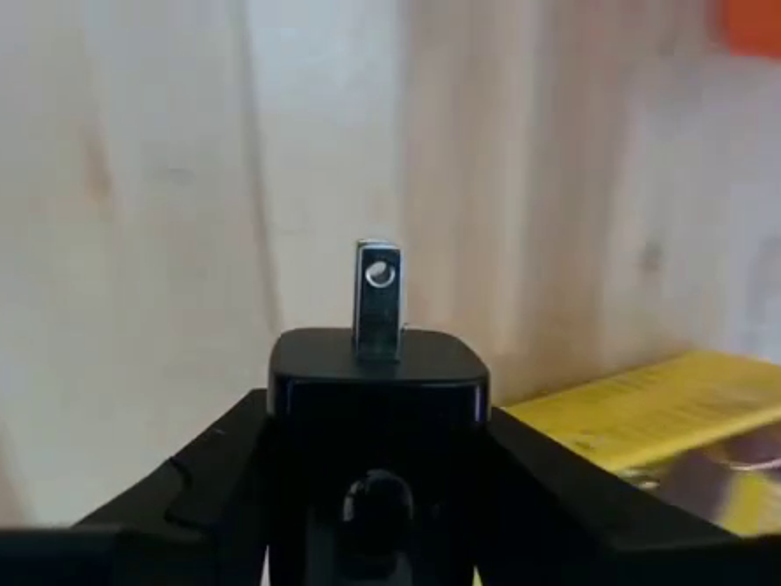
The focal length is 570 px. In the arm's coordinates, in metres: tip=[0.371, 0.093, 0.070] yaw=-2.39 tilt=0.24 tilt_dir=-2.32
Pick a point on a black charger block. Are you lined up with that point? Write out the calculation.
Black charger block: pixel (378, 457)
Where the gripper would land: (365, 416)
Gap right in the picture ≈ -0.007 m (measured parallel to the ground, though from here the point appears right of the landing spot)
Gap up in the picture ≈ 0.009 m (measured parallel to the ground, though from here the point appears below the landing spot)
Picture right, in the arm's axes = (cos(yaw), sin(yaw)) = (cos(-2.39), sin(-2.39)) = (-0.731, -0.683)
Picture up, in the arm's axes = (-sin(yaw), cos(yaw)) = (0.683, -0.731)
Move = gap right · picture right + gap up · picture up = -0.007 · (-0.731, -0.683) + 0.009 · (0.683, -0.731) = (0.011, -0.002) m
New position = tip + move = (0.371, 0.093) + (0.011, -0.002) = (0.382, 0.091) m
Distance to move = √(0.011² + (-0.002)²) = 0.011 m
Lined up (within 0.02 m)? 0.011 < 0.02, so yes
